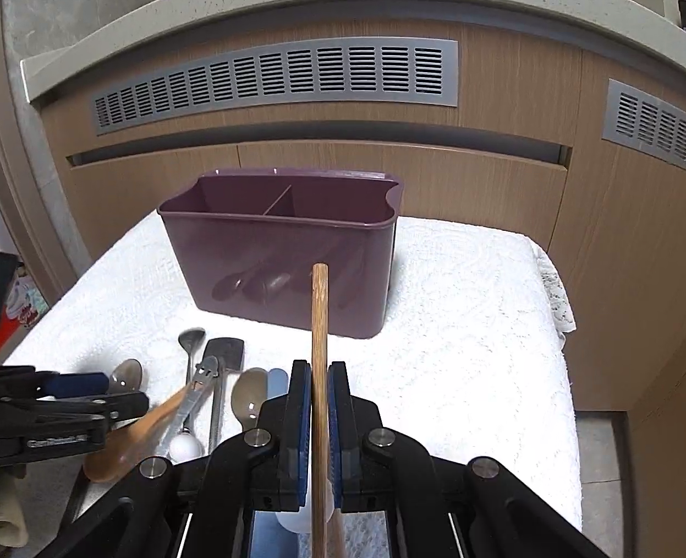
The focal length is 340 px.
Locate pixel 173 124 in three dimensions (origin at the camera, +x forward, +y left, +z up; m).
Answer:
(0.420, 0.248, 0.231)

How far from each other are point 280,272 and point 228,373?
3.45 inches

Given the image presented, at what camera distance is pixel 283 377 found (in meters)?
0.233

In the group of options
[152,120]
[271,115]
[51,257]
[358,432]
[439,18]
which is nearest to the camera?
[358,432]

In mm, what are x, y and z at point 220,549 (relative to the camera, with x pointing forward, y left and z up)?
(39, 19, -43)

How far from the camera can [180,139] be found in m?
0.445

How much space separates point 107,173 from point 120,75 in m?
0.199

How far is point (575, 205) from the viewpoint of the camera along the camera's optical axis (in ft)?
1.170

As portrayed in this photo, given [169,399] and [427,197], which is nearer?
[169,399]

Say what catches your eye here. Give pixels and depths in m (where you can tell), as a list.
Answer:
- holder (280, 245): 0.226 m
- chopstick (319, 328)
- cabinet (486, 195): 0.388 m

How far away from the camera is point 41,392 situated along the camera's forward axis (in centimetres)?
15.9

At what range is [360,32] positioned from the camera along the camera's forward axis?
30.4 centimetres

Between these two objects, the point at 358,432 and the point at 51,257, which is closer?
the point at 358,432

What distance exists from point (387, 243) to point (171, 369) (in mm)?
193

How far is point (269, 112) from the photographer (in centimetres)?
38.7

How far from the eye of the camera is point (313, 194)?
0.279m

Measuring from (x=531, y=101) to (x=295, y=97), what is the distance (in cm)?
28.1

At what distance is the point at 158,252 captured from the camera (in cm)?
38.1
